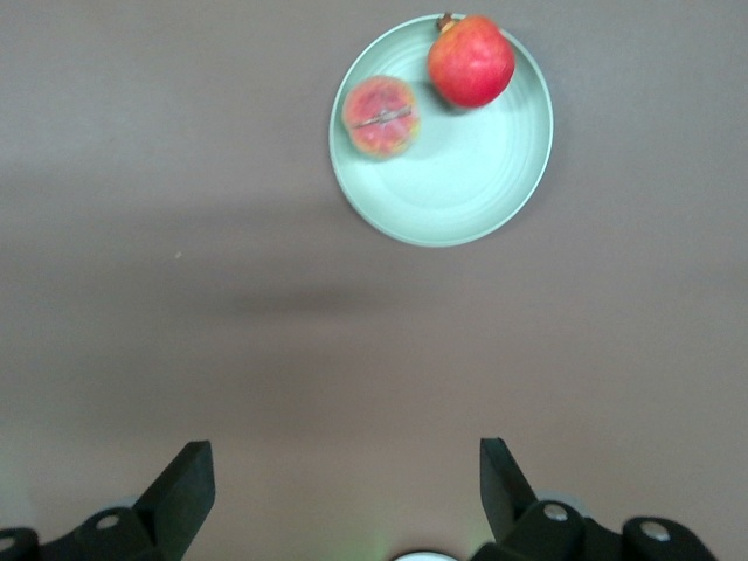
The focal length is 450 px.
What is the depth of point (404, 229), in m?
0.505
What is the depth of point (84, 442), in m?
0.657
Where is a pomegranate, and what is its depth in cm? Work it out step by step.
Pixel: (471, 57)
Edge pixels: (428, 58), (514, 64)
Size in the image = √((514 - 428)² + (64 - 58)²) = 86 px
True size ≈ 7.9 cm
Depth = focal length × true size / size in the image = 450 × 7.9 / 86 = 41.3 cm
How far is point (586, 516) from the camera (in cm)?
60.7
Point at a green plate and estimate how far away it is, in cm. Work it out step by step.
Pixel: (473, 166)
Edge pixels: (334, 104), (546, 162)
Size in the image = √((546 - 334)² + (162 - 104)²) = 220 px
True size ≈ 22.9 cm
Depth = focal length × true size / size in the image = 450 × 22.9 / 220 = 46.8 cm
